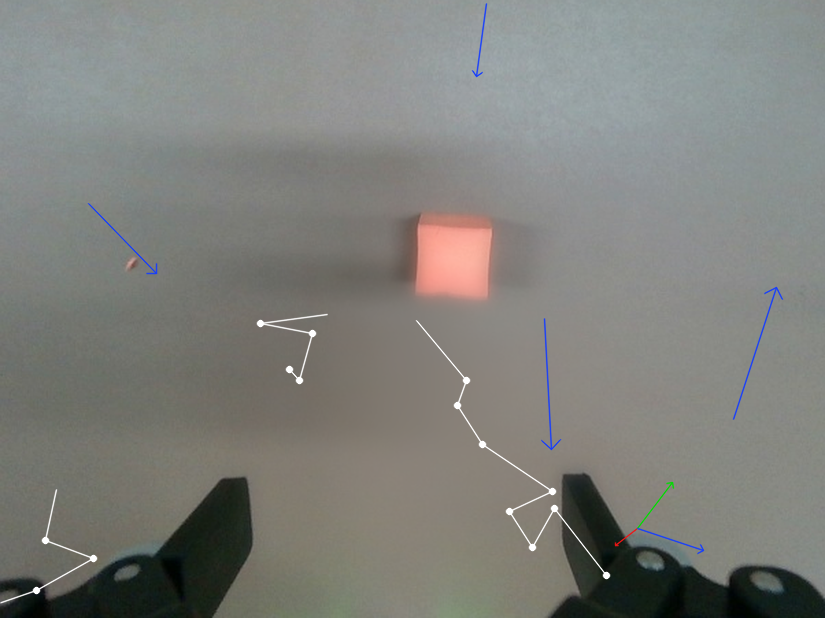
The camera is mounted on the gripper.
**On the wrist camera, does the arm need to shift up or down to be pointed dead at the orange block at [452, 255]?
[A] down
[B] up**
[B] up

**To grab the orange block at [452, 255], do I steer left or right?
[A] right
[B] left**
[A] right

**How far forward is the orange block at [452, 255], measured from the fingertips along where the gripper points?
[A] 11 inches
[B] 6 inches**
[A] 11 inches

